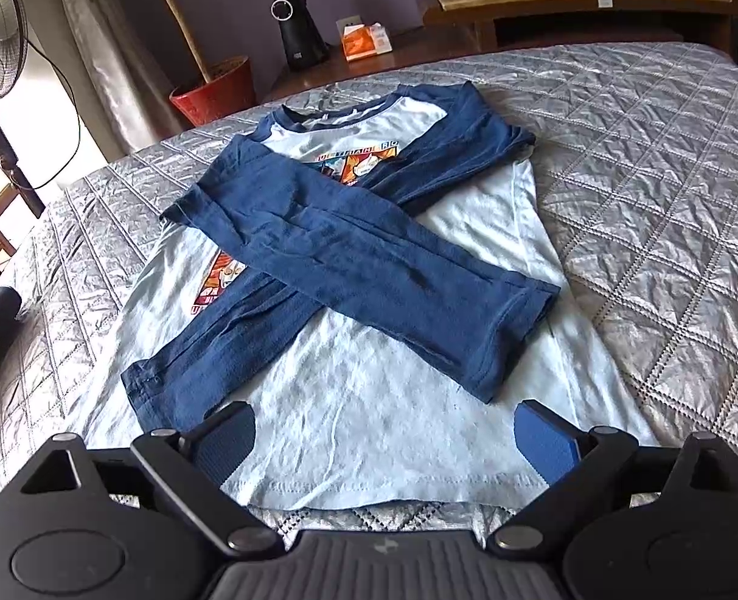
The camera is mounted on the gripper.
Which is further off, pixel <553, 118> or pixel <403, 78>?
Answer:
Pixel <403, 78>.
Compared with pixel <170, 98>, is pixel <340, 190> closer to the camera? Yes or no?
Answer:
Yes.
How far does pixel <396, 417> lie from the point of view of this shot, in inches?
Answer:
10.0 inches.
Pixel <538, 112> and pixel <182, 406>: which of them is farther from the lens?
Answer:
Pixel <538, 112>.
